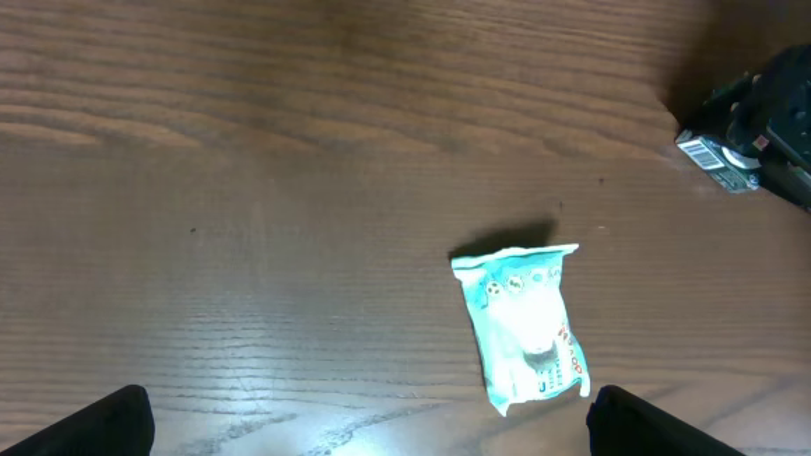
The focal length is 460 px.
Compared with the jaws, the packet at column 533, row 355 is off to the right.
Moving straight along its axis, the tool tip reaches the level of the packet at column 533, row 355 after 7.3 inches.
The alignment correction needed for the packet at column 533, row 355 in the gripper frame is 4.6 inches right and 5.3 inches down.
